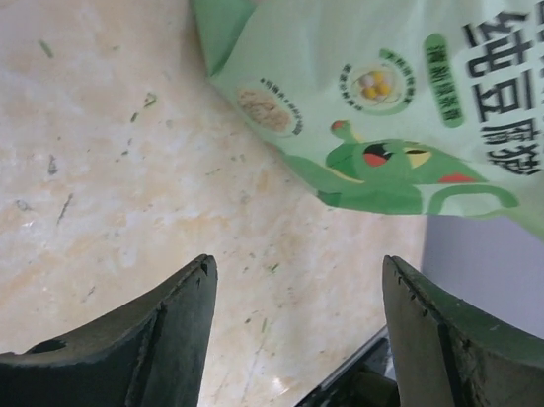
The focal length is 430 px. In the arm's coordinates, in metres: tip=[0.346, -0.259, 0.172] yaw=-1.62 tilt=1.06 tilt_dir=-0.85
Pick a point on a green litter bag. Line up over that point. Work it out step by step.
Green litter bag: pixel (427, 88)
Where the gripper would land: (81, 207)
Gap right in the picture ≈ 0.114 m
Gap up in the picture ≈ 0.066 m
Picture right, in the arm's axes = (cos(yaw), sin(yaw)) = (cos(-1.62), sin(-1.62)) = (-0.049, -0.999)
Picture up, in the arm's axes = (-sin(yaw), cos(yaw)) = (0.999, -0.049)
Move = gap right × picture right + gap up × picture up = 0.114 × (-0.049, -0.999) + 0.066 × (0.999, -0.049) = (0.060, -0.117) m
New position = tip + move = (0.346, -0.259) + (0.060, -0.117) = (0.406, -0.376) m
Length of the move = √(0.060² + (-0.117)²) = 0.131 m
Lined up already (within 0.02 m)? 0.131 ≥ 0.02, so no
